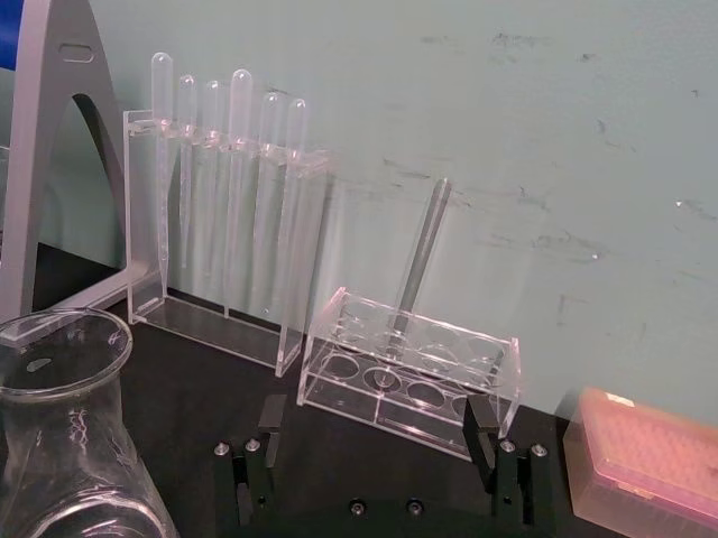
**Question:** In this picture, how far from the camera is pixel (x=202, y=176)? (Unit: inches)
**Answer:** Estimated at 15.8 in.

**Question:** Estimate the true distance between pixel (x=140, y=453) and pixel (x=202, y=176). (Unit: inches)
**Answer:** They're about 9.3 in apart.

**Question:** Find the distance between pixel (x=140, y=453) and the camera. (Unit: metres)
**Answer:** Around 0.282 m.

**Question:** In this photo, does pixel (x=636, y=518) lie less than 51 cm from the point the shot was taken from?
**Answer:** Yes.

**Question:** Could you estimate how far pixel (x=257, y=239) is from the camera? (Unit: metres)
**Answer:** Roughly 0.410 m.

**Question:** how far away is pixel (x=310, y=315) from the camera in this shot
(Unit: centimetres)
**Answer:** It's 43.2 cm away.

